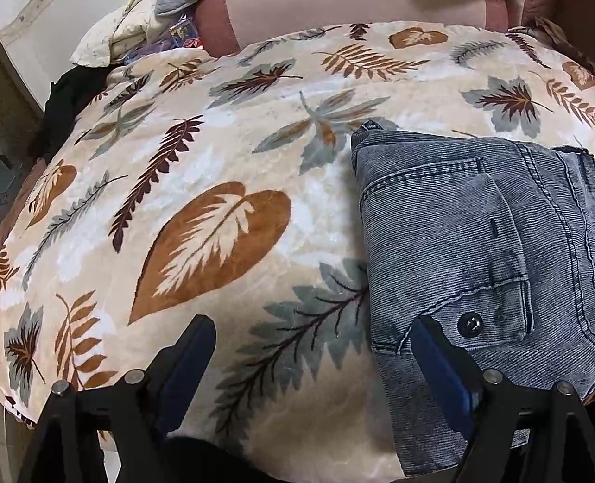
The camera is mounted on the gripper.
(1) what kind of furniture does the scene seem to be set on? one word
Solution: Bed
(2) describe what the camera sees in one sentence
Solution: Two black gripper fingers reach over a folded piece of grey-blue denim clothing lying on a cream blanket with brown and grey leaf prints.
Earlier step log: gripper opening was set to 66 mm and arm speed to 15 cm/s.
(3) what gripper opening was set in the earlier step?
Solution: The gripper opening was set to 66 mm.
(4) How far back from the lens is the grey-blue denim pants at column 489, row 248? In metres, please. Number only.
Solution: 0.131
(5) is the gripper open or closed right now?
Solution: The gripper is open.
